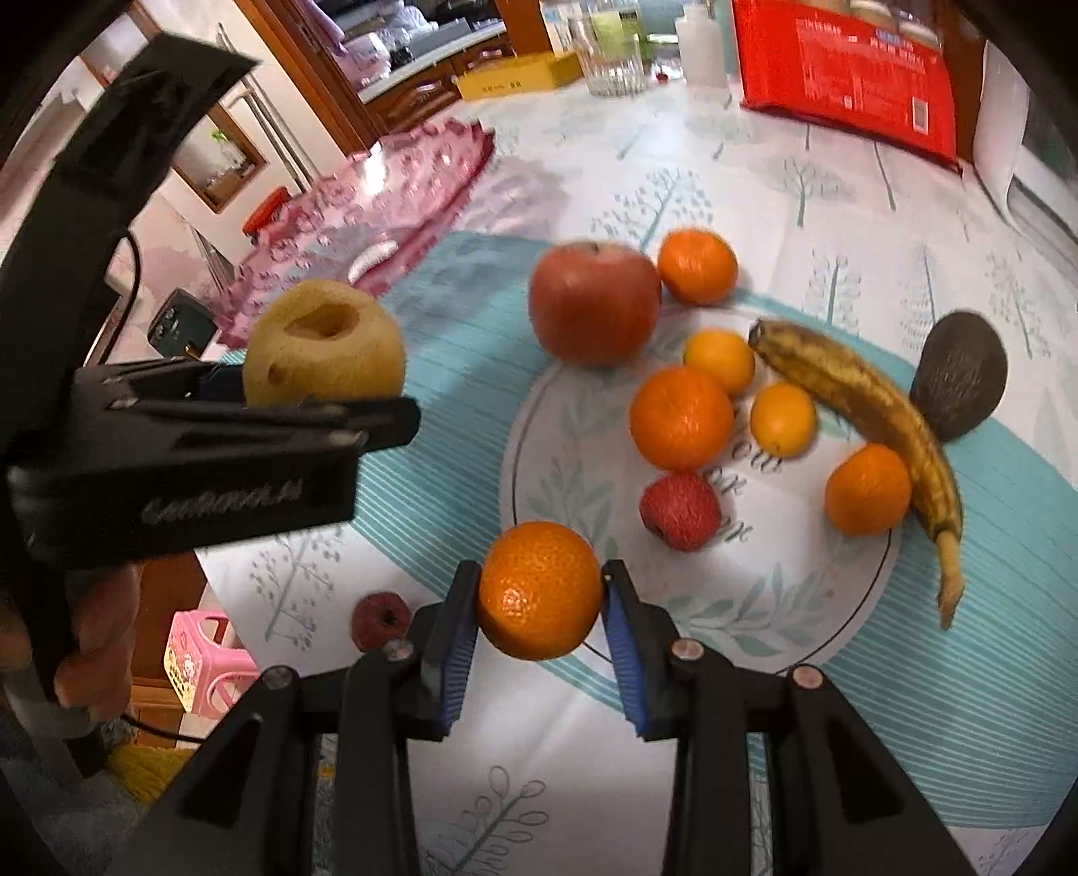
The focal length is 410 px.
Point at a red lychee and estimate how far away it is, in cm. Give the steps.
Pixel: (681, 508)
Edges: (657, 536), (708, 482)
Size in the image = √((708 - 657)² + (536 - 482)²) = 74 px
True size ≈ 2.9 cm
Distance = focal length × true size / size in the image = 410 × 2.9 / 74 = 16.1 cm
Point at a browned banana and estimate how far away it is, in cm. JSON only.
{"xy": [869, 411], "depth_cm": 13.7}
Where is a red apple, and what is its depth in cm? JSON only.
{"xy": [593, 303], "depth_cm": 17.0}
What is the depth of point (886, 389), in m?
0.13
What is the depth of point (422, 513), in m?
0.21
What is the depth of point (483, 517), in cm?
19.9
